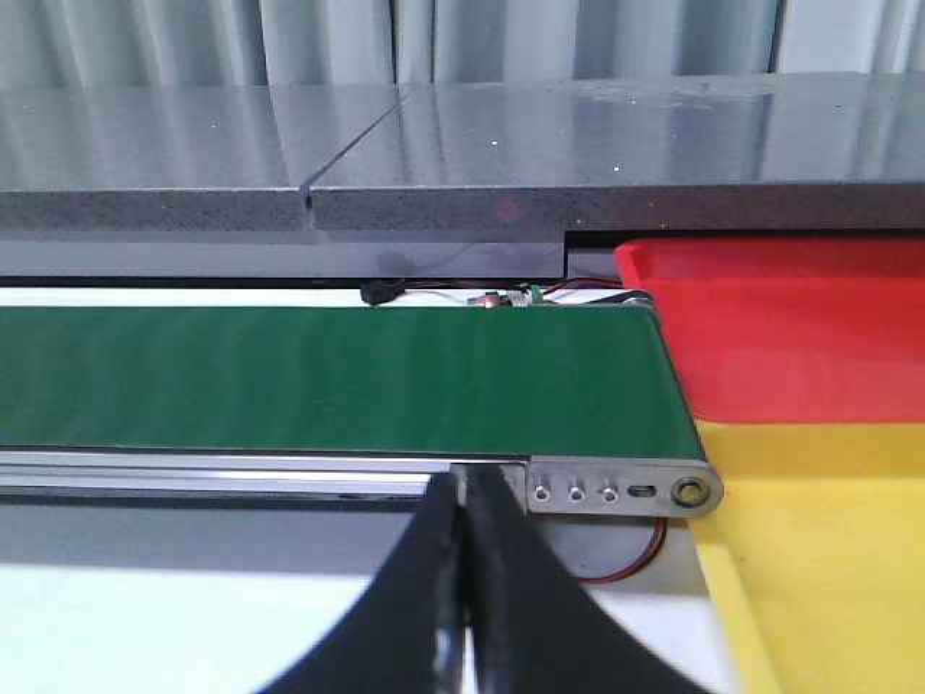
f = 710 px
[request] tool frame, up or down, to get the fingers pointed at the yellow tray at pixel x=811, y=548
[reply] Down
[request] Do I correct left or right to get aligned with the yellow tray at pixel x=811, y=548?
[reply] Right
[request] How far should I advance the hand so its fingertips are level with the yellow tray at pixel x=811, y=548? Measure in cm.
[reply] 18.8 centimetres
